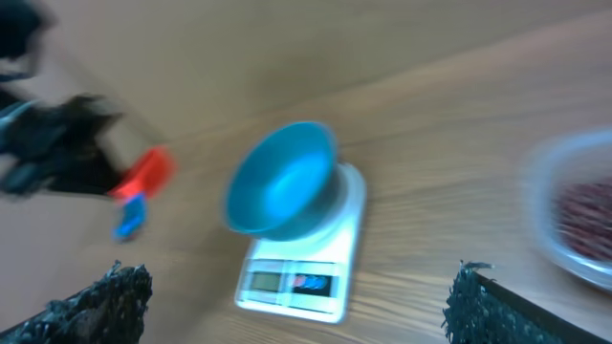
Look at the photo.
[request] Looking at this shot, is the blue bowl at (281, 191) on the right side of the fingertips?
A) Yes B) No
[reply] B) No
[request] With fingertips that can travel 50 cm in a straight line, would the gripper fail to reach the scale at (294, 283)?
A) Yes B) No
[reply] B) No
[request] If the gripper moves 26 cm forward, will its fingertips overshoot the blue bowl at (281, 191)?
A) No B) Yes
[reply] A) No
